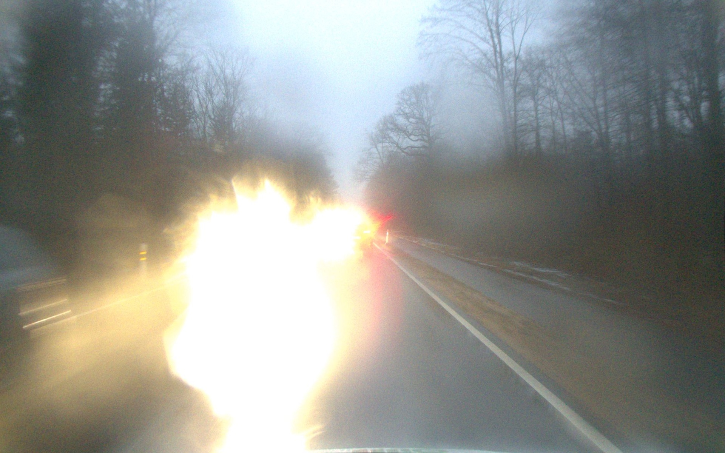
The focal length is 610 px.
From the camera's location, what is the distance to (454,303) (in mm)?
11366

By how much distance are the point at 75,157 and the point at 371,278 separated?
13.7m

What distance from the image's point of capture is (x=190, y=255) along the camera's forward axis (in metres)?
37.8

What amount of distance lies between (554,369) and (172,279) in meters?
13.9

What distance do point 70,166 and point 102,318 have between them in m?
20.5

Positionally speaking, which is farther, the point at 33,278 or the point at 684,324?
the point at 684,324

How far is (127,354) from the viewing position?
23.4 ft

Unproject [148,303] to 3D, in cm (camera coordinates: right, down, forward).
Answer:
(-607, 213, 1687)

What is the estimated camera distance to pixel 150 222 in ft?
120

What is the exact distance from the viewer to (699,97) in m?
17.5

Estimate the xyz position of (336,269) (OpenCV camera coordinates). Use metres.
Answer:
(-1.50, 2.08, 28.68)

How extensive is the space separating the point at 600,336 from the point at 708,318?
2.73 metres

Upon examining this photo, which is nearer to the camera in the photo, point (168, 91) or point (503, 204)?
point (168, 91)

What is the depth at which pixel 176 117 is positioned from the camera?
121 ft

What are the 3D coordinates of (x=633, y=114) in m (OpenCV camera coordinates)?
(8.09, -3.16, 18.60)

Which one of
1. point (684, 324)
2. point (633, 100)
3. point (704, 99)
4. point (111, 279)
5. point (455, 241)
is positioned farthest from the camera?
point (455, 241)

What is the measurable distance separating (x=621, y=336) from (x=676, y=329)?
1.75m

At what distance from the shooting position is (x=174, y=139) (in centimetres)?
3738

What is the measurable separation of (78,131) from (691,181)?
22.5 metres

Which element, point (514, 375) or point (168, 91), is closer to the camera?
point (514, 375)

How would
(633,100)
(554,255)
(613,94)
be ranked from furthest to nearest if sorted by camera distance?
(554,255)
(613,94)
(633,100)

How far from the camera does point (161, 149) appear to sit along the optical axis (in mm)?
37292

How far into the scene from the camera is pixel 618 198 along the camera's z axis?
24.3 meters
